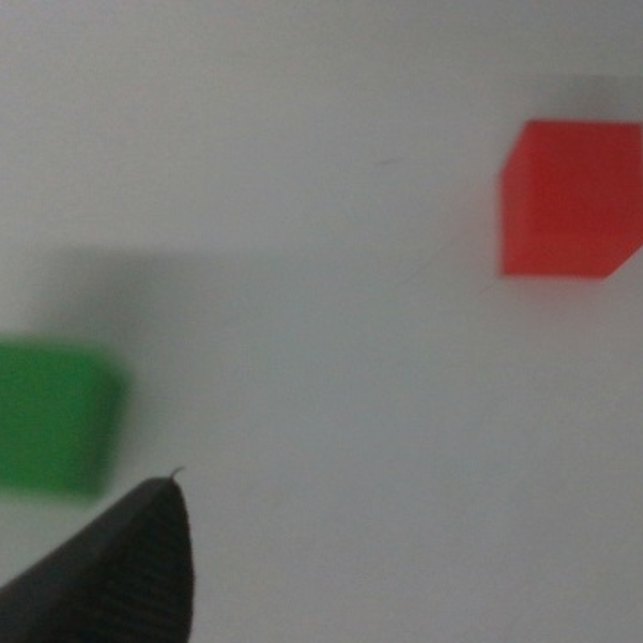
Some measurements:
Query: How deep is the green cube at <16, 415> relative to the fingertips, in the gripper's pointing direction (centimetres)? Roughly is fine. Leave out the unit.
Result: 15
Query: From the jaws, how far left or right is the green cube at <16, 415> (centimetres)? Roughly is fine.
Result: 14 left
